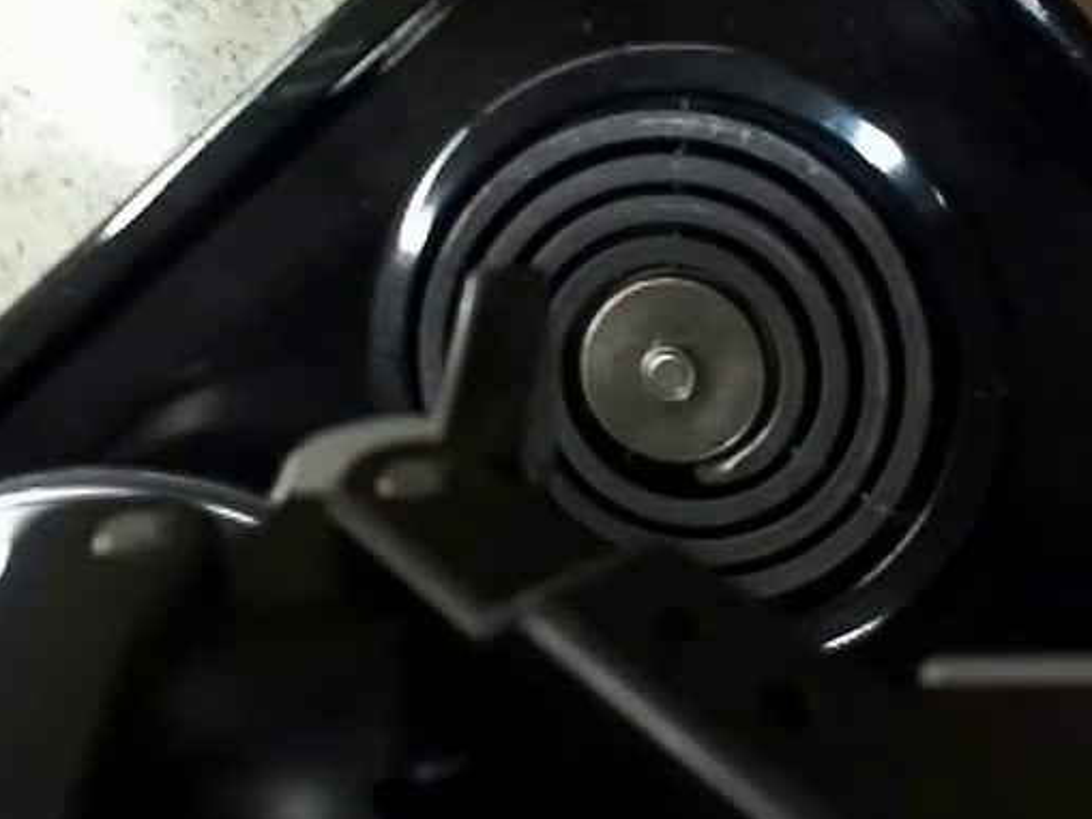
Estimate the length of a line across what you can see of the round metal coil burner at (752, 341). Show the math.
Actual span ≈ 18.2 cm
Edge pixels: (453, 141), (977, 491)
Span in pixels = √((977 − 453)² + (491 − 141)²) = 630 px
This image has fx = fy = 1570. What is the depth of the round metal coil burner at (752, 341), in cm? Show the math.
Depth = focal length × actual span ÷ span in pixels = 1570 × 18.2 ÷ 630 = 45.4 cm
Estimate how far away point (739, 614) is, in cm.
9.3
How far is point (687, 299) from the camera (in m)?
0.451
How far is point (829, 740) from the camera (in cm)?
8.2
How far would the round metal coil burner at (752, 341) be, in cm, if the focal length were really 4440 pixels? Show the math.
Depth = focal length × actual span ÷ span in pixels = 4440 × 18.2 ÷ 630 = 128.3 cm
